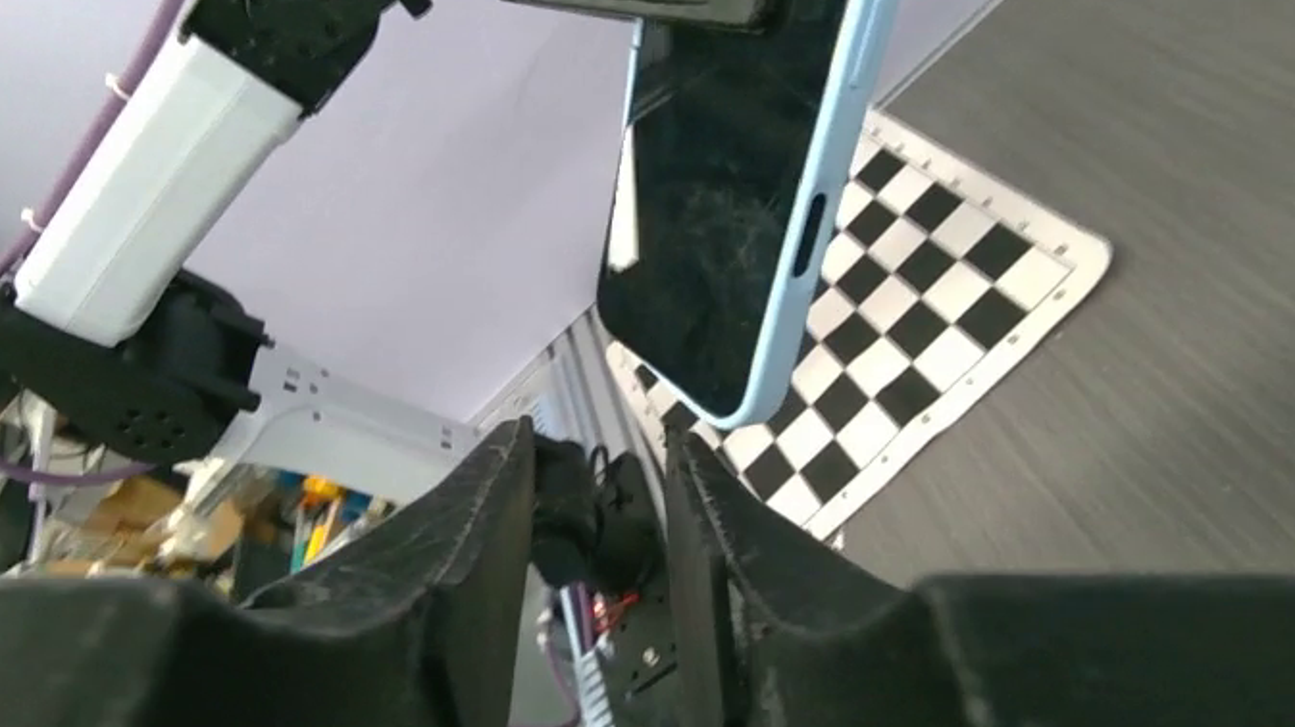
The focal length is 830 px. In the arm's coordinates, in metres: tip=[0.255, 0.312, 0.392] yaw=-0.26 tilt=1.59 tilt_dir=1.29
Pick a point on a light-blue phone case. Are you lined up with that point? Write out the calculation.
Light-blue phone case: pixel (832, 147)
Going straight down, the gripper lands: below the image
Error right in the image ≈ 0.050 m
Error up in the image ≈ 0.059 m
Image right, in the arm's axes = (cos(yaw), sin(yaw)) = (cos(-0.26), sin(-0.26)) = (0.966, -0.257)
Image up, in the arm's axes = (-sin(yaw), cos(yaw)) = (0.257, 0.966)
Move = error right · image right + error up · image up = 0.050 · (0.966, -0.257) + 0.059 · (0.257, 0.966) = (0.063, 0.044) m
Goal = tip + move = (0.255, 0.312) + (0.063, 0.044) = (0.318, 0.356) m
Length of the move = √(0.063² + 0.044²) = 0.077 m
Lined up (within 0.02 m)? 0.077 ≥ 0.02, so no
